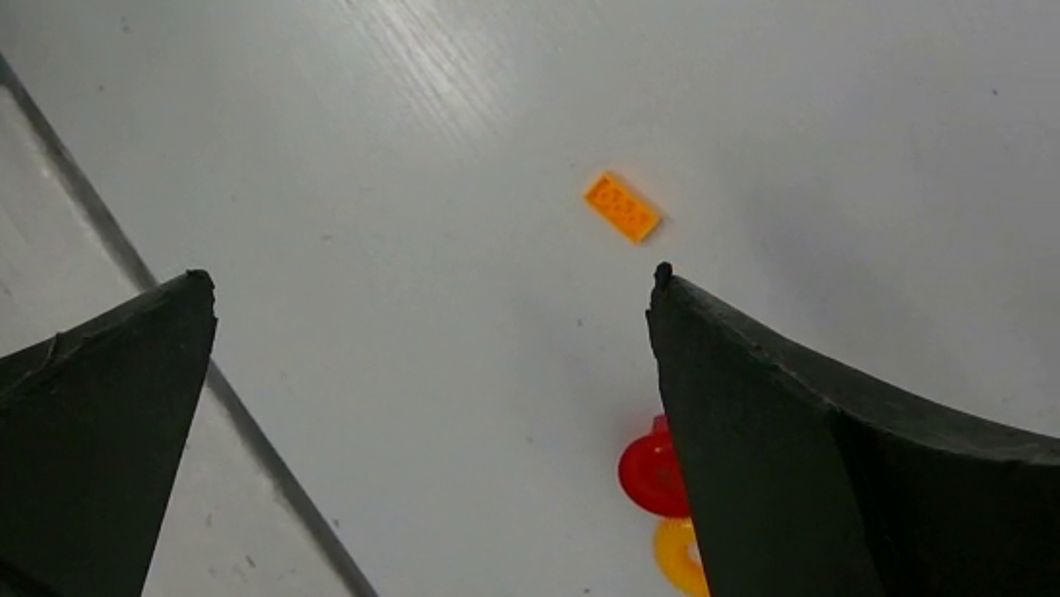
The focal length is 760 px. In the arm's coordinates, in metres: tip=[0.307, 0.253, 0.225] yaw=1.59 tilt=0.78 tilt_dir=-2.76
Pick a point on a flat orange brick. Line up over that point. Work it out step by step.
Flat orange brick: pixel (621, 206)
Going straight down, the gripper lands at: (601, 167)
Offset right in the image ≈ 0.011 m
Offset up in the image ≈ -0.016 m
Image right, in the arm's axes = (cos(yaw), sin(yaw)) = (cos(1.59), sin(1.59)) = (-0.019, 1.000)
Image up, in the arm's axes = (-sin(yaw), cos(yaw)) = (-1.000, -0.019)
Move = offset right × image right + offset up × image up = 0.011 × (-0.019, 1.000) + (-0.016) × (-1.000, -0.019) = (0.016, 0.011) m
Target = tip + move = (0.307, 0.253) + (0.016, 0.011) = (0.323, 0.264) m
Distance to move = √(0.016² + 0.011²) = 0.019 m
Lined up already (within 0.02 m)? 0.019 < 0.02, so yes
